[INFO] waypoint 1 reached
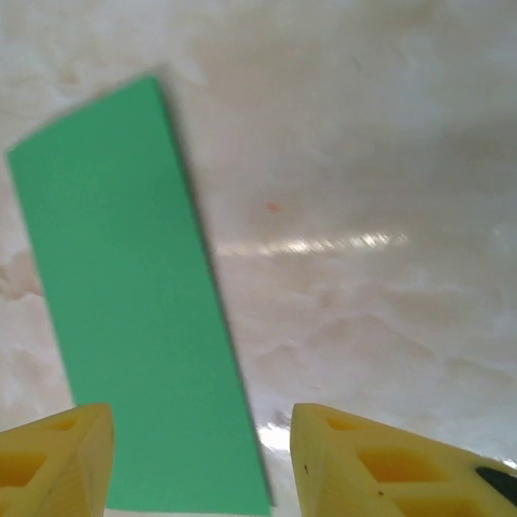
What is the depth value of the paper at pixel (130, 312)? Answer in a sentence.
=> Along the camera's viewing axis, the paper at pixel (130, 312) is 204 mm out.
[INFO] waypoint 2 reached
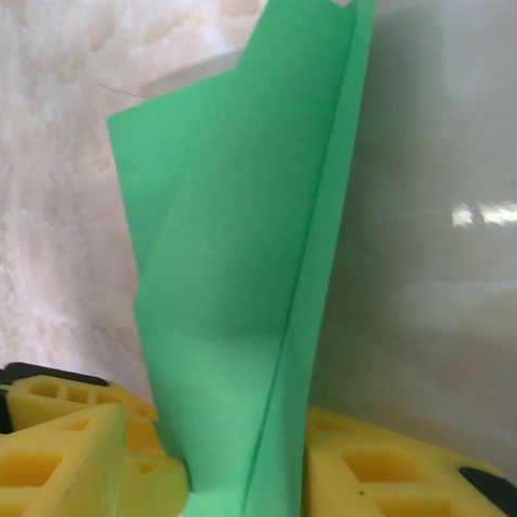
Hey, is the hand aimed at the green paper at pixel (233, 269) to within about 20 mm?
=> No
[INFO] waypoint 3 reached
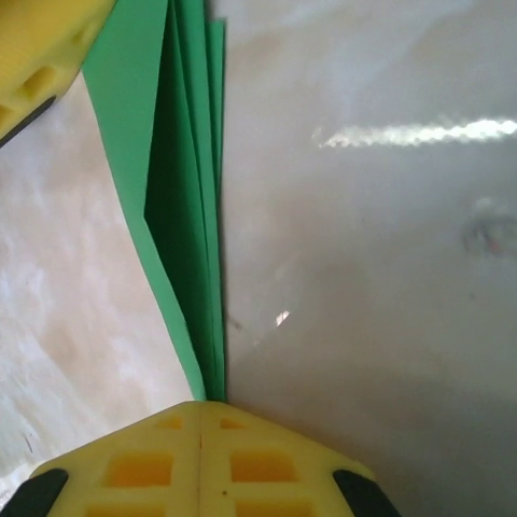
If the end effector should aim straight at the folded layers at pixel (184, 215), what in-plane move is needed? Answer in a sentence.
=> Depth aside, aligning with the folded layers at pixel (184, 215) needs a move of 4 mm left and 44 mm up.
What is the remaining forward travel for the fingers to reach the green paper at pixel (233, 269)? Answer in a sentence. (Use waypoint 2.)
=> The fingertips would draw even with the green paper at pixel (233, 269) after a forward move of 16 mm.
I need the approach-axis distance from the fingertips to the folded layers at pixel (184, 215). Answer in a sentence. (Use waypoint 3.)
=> Along the tool axis, the folded layers at pixel (184, 215) sit beyond the tool tip by 12 mm.
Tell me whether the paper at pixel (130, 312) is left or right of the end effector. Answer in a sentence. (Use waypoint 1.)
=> For alignment with the paper at pixel (130, 312), the direction of travel is left.
